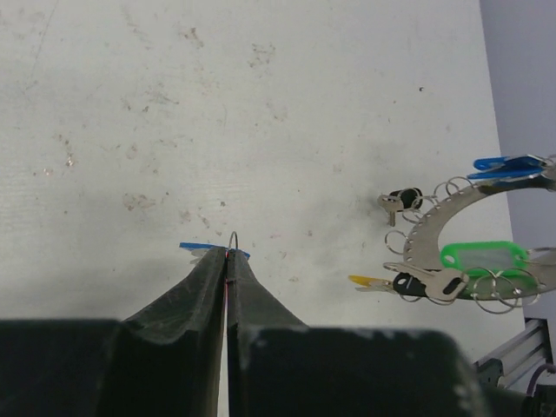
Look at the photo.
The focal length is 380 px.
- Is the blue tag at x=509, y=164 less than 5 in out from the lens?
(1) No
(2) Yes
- 1
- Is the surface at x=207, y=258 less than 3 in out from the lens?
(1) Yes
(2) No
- 2
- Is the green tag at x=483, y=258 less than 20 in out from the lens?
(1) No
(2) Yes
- 2
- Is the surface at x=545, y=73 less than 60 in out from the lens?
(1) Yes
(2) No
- 1
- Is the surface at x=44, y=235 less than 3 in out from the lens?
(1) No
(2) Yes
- 1
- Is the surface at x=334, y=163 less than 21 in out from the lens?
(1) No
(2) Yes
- 2
